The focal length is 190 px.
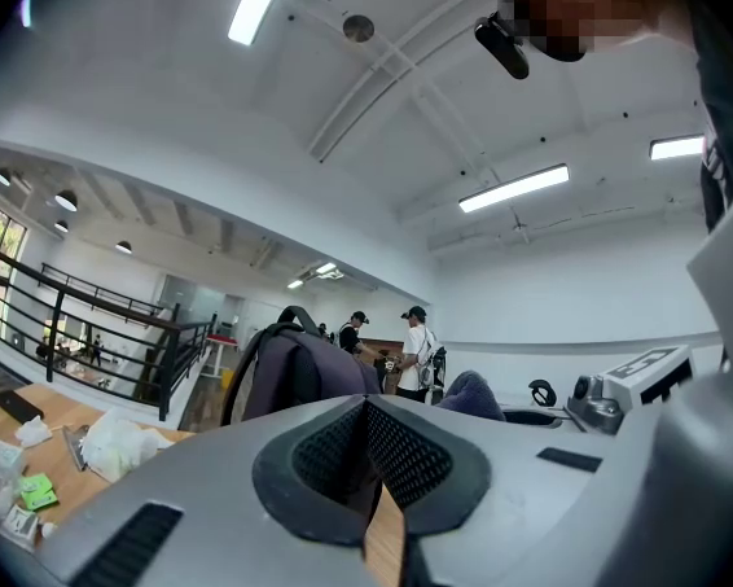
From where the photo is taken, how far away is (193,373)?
234.6 cm

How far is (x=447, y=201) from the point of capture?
2.599 m

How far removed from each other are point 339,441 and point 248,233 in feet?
16.588

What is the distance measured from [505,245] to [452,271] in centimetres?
106.3

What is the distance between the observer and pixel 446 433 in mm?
63

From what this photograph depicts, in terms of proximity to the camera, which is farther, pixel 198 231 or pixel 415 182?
pixel 198 231

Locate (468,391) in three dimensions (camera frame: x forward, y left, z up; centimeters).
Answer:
(13.6, -8.1, -7.8)

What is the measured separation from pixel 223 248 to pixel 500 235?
20.393ft

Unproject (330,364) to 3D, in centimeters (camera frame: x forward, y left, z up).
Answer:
(22.3, 4.2, -8.5)

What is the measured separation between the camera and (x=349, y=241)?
8.309 feet

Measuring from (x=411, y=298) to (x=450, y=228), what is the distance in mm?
1403

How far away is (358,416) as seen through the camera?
9.2 cm

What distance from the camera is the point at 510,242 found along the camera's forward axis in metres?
2.833

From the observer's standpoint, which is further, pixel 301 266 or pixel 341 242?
pixel 301 266

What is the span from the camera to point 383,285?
303.2 centimetres

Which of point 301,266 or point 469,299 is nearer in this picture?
point 469,299

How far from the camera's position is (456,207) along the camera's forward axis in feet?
8.865

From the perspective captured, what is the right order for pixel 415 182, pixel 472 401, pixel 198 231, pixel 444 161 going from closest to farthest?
pixel 472 401
pixel 444 161
pixel 415 182
pixel 198 231

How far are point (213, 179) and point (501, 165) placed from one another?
3224 mm

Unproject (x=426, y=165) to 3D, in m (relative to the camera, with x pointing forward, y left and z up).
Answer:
(2.258, -0.786, 1.678)

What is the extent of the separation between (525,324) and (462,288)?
1.222m

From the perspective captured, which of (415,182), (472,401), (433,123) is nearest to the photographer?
(472,401)

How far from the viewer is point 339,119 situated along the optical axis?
1.808 meters
